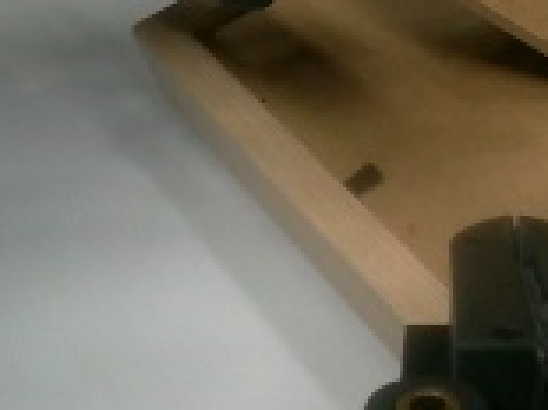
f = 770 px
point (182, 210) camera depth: 18 cm
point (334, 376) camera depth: 14 cm
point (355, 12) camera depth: 17 cm
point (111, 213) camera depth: 18 cm
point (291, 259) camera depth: 16 cm
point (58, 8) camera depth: 24 cm
